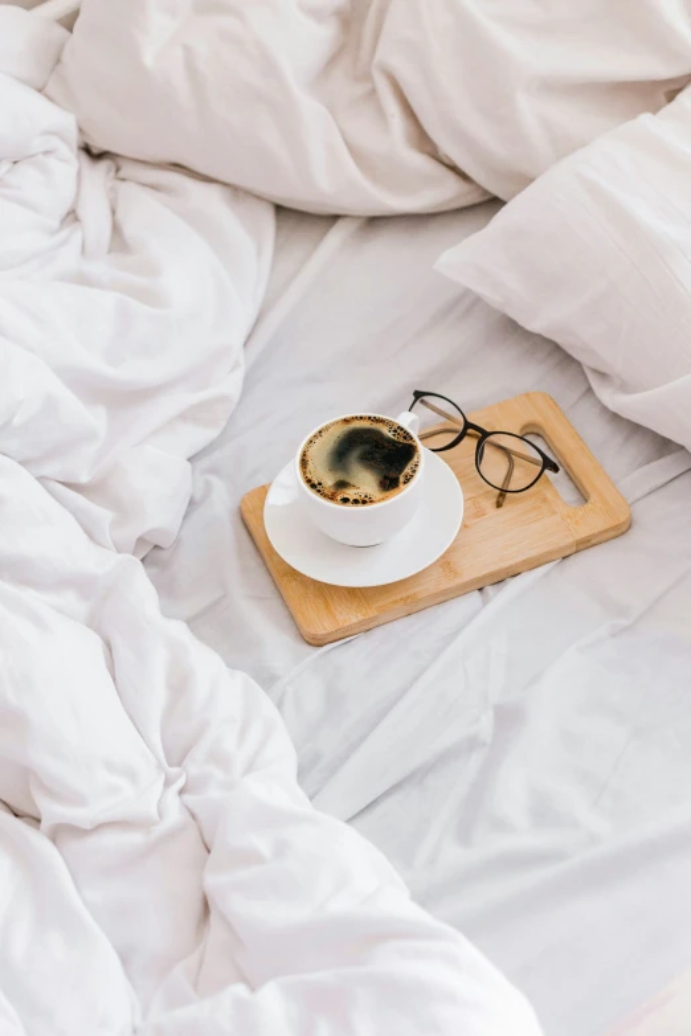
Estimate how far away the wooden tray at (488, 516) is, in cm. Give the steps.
Endpoints: (269, 575), (594, 455)
Real span: about 25.6 cm
Apparent span = sqrt((594 - 269)^2 + (575 - 455)^2) = 346 px
Focal length: about 970 px
Distance = focal length * real span / apparent span = 970 * 25.6 / 346 = 71.8 cm
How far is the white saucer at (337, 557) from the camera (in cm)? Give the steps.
Endpoints: (264, 527), (464, 512)
Real span: about 14.7 cm
Apparent span = sqrt((464 - 264)^2 + (527 - 512)^2) = 201 px
Distance = focal length * real span / apparent span = 970 * 14.7 / 201 = 70.9 cm
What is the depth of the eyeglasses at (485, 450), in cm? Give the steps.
Endpoints: (413, 391), (532, 488)
Real span: about 12.2 cm
Apparent span = sqrt((532 - 413)^2 + (488 - 391)^2) = 154 px
Distance = focal length * real span / apparent span = 970 * 12.2 / 154 = 76.8 cm
